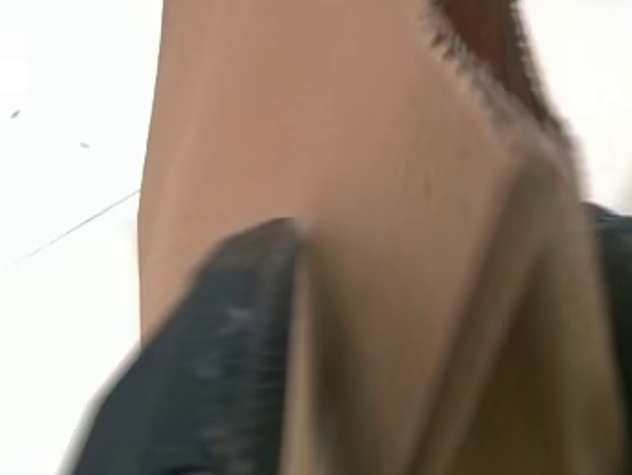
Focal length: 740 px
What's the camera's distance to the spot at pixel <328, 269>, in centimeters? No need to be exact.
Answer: It's roughly 9 centimeters from the lens.
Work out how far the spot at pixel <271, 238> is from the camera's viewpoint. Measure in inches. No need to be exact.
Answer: 3 inches, roughly.
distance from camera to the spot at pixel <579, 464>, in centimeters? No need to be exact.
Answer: The camera is 7 centimeters from the spot at pixel <579, 464>.
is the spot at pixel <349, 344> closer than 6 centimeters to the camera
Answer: no
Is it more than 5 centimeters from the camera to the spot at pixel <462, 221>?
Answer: yes
